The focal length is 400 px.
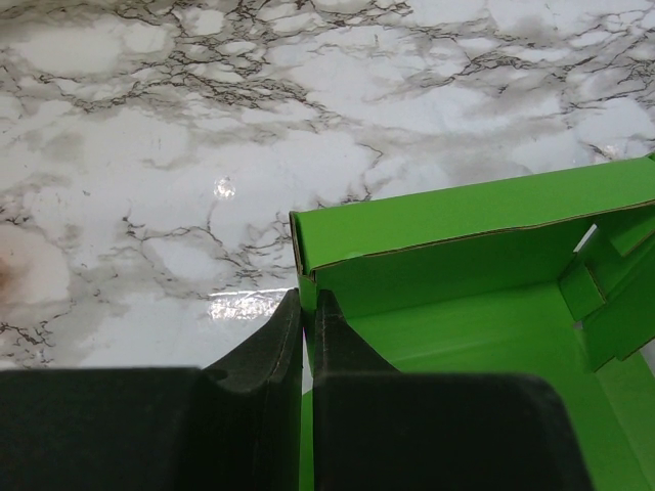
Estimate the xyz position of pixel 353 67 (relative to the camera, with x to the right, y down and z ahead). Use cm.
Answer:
(1.5, -11.6, 25.2)

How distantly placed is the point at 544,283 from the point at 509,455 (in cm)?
18.2

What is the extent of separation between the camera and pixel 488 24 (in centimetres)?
25.1

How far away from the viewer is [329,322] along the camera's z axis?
10.9cm

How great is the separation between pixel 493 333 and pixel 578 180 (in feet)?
0.27

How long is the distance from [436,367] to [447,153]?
12.2 cm

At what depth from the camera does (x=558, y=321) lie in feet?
0.60

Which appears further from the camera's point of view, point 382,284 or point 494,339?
point 494,339

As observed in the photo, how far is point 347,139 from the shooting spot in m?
0.24

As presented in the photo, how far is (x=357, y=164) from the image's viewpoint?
0.23m

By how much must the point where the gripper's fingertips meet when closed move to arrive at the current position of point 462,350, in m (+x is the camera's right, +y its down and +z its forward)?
(0.066, 0.027, 0.033)

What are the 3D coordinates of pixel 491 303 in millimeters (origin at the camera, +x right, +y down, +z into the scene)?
(75, 25, 186)

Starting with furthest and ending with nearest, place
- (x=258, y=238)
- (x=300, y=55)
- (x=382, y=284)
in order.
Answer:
(x=300, y=55) → (x=258, y=238) → (x=382, y=284)

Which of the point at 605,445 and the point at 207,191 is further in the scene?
the point at 207,191

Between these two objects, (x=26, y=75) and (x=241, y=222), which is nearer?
(x=241, y=222)

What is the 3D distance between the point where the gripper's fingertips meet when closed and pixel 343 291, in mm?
14

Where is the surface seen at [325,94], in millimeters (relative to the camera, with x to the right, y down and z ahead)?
(-3, -97, 249)

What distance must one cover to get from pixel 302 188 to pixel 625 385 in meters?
0.18

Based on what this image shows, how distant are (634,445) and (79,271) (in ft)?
0.96

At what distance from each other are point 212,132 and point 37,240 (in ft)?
0.41

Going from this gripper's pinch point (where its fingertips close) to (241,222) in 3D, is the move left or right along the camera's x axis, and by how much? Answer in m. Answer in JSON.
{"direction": "left", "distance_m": 0.045}

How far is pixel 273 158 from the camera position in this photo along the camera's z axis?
24.1 centimetres

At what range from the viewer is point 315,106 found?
0.811 feet

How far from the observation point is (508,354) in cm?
18.2

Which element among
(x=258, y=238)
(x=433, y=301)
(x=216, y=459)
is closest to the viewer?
(x=216, y=459)

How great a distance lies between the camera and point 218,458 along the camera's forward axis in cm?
4.0

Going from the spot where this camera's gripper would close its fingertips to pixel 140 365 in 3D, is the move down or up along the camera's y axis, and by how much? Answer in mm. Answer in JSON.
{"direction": "down", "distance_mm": 44}
